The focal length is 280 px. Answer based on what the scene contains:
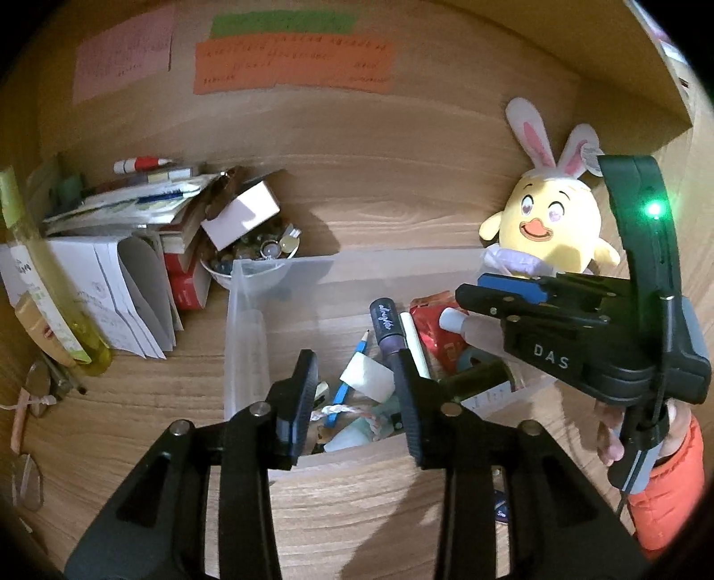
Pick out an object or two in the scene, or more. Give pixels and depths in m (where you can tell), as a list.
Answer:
- clear plastic bin (243, 312)
- yellow-green bottle (49, 286)
- white cap (464, 324)
- braided cord (344, 408)
- red packet (436, 310): 0.261 m
- yellow bunny-eared plush (549, 232): 0.270 m

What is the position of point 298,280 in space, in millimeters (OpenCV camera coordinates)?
(-50, -7, 236)

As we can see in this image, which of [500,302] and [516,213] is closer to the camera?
[500,302]

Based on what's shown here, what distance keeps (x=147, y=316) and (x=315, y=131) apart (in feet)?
0.813

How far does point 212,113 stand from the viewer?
0.216 meters

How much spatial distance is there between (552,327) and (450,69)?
0.995ft

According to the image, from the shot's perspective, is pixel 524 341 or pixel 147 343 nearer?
pixel 524 341

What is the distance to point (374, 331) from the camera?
27.1 cm

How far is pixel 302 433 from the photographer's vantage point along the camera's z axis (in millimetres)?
77

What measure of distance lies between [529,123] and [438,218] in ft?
0.653

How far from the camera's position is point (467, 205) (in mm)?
369

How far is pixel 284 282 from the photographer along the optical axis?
0.234 metres

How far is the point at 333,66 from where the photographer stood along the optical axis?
0.705 ft

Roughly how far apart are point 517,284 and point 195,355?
0.924ft

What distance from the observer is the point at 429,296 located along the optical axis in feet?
0.920

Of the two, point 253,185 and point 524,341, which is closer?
point 524,341

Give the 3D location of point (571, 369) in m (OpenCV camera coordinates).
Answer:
(0.091, 0.035, 0.087)

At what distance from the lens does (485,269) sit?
0.290 metres
